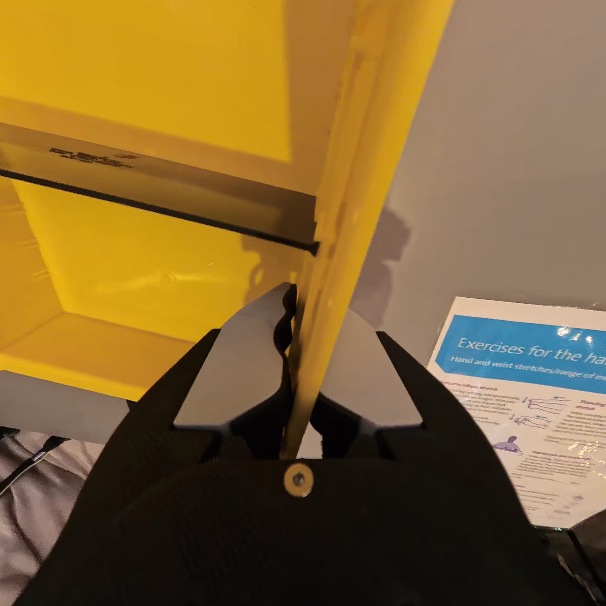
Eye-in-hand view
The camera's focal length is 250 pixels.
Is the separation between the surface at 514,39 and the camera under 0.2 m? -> Yep
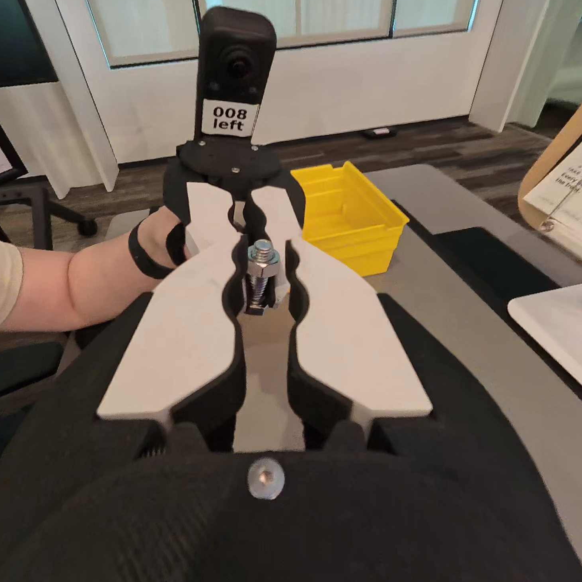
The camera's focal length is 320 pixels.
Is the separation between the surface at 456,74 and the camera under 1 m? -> Nope
